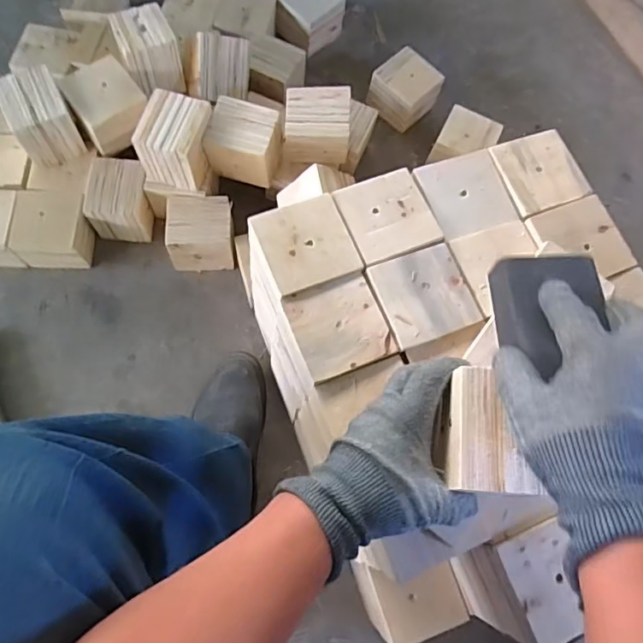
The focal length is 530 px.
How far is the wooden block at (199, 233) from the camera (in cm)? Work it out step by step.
Endpoints: (199, 197), (199, 272)
True size ≈ 11.6 cm
Size in the image = 272 − 197 = 75 px
Distance = focal length × true size / size in the image = 530 × 11.6 / 75 = 82.0 cm
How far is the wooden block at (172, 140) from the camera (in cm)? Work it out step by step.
Endpoints: (171, 91), (171, 187)
True size ≈ 13.6 cm
Size in the image = 187 − 91 = 96 px
Distance = focal length × true size / size in the image = 530 × 13.6 / 96 = 75.1 cm
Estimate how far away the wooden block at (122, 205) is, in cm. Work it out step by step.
Endpoints: (117, 158), (117, 240)
True size ≈ 12.6 cm
Size in the image = 240 − 158 = 82 px
Distance = focal length × true size / size in the image = 530 × 12.6 / 82 = 81.4 cm
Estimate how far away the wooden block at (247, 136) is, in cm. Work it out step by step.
Endpoints: (205, 130), (282, 153)
True size ≈ 11.7 cm
Size in the image = √((282 − 205)² + (153 − 130)²) = 80 px
Distance = focal length × true size / size in the image = 530 × 11.7 / 80 = 77.5 cm
